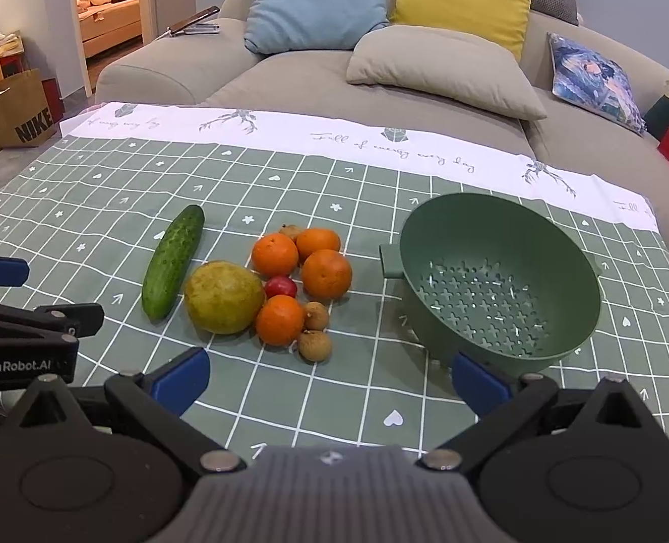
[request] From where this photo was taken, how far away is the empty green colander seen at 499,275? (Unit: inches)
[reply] I'd say 15.4 inches.
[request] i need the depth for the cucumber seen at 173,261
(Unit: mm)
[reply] Approximately 341 millimeters.
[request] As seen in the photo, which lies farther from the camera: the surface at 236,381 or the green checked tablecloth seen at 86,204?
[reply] The green checked tablecloth seen at 86,204 lies farther out.
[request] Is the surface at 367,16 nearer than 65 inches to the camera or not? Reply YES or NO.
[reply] YES
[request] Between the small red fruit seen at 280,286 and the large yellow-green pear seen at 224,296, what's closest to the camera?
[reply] It looks like the large yellow-green pear is nearer.
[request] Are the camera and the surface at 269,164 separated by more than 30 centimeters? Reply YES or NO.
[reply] YES
